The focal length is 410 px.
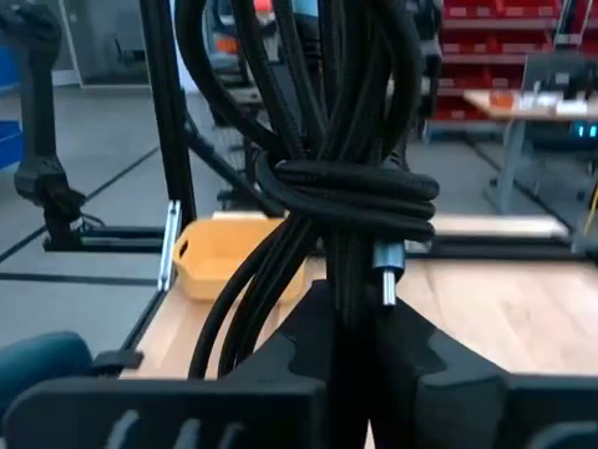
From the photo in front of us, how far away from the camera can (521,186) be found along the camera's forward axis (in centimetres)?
306.5

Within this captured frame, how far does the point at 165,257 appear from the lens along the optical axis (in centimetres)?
64.3

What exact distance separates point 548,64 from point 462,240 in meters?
2.315

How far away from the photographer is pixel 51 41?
0.649 m

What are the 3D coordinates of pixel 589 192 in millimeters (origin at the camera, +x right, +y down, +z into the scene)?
(2100, -230, 2894)

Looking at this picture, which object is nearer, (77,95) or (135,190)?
(135,190)

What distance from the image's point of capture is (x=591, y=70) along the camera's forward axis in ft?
7.453

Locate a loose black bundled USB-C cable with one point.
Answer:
(333,162)

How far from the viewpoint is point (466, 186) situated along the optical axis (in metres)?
3.071

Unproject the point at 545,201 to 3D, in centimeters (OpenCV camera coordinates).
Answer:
(171.0, -16.1, 279.2)

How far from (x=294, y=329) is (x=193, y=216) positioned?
2.139 ft

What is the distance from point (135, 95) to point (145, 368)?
5.964 meters

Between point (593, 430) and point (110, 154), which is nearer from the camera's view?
point (593, 430)

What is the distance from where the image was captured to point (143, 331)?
1.794 feet

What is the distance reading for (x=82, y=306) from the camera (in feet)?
6.080

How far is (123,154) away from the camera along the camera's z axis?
12.249ft

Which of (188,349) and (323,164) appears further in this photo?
(188,349)

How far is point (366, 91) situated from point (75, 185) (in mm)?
3486
